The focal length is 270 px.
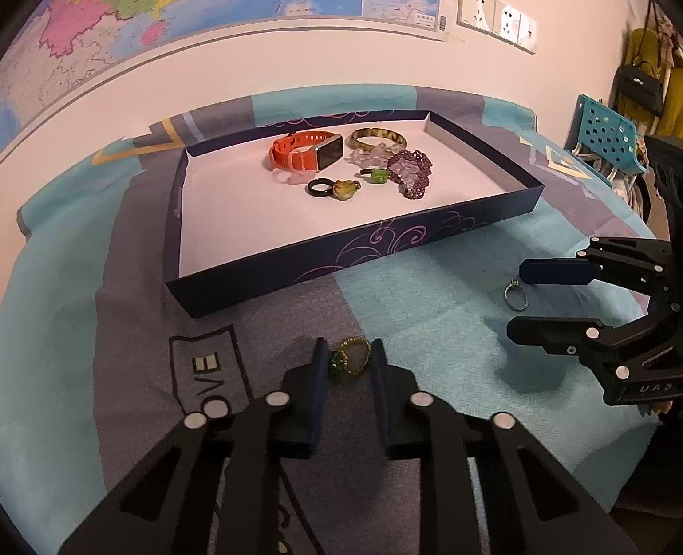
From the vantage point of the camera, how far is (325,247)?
0.140m

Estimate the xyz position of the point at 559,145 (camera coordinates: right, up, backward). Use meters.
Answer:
(0.702, 0.432, -0.592)

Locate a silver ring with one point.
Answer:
(515,297)

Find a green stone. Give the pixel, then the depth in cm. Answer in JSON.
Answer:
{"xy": [351, 358], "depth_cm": 12.7}

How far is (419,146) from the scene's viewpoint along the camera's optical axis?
0.918 feet

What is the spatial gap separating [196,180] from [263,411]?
235 mm

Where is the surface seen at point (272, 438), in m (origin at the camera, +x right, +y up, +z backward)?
(-0.019, -0.044, -0.063)

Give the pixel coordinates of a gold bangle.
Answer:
(377, 138)

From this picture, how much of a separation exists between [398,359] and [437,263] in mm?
71

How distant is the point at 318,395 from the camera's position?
85 mm

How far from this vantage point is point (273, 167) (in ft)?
0.743

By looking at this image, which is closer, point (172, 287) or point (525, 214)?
point (172, 287)

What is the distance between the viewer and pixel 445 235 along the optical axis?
0.588 ft

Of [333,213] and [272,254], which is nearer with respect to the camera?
[272,254]

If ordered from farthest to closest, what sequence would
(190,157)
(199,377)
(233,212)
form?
(190,157)
(233,212)
(199,377)

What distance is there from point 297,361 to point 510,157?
1.184ft

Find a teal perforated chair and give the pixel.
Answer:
(604,130)

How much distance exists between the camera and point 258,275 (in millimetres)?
135

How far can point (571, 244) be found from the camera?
0.617ft

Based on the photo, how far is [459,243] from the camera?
180 mm

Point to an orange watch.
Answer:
(308, 150)

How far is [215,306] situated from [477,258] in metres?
0.169

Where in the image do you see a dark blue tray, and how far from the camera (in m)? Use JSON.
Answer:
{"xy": [345, 258], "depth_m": 0.154}
